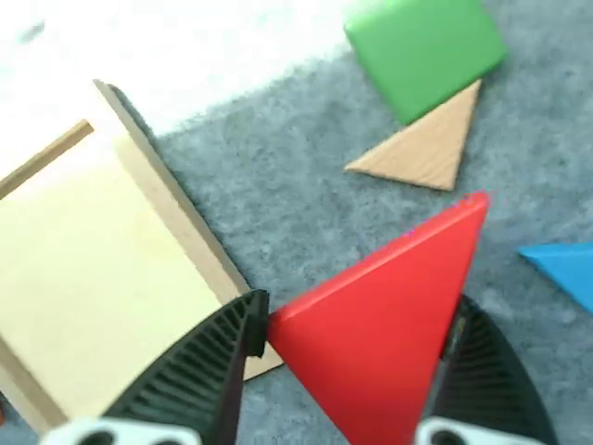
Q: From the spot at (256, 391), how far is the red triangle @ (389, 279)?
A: 97 mm
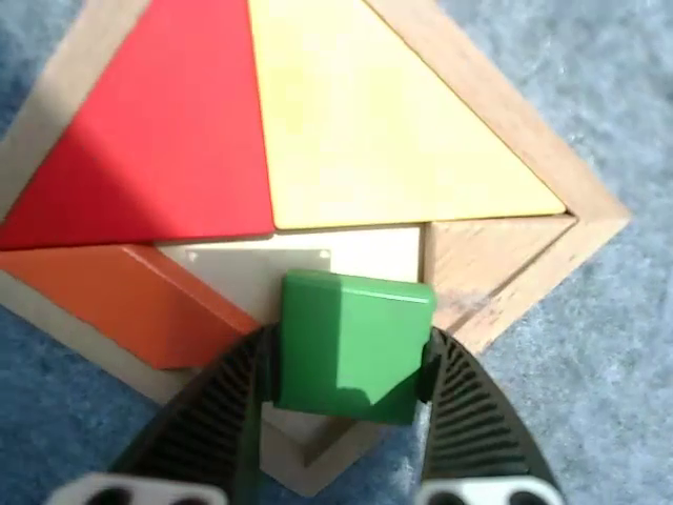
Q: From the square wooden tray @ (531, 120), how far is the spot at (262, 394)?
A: 84 mm
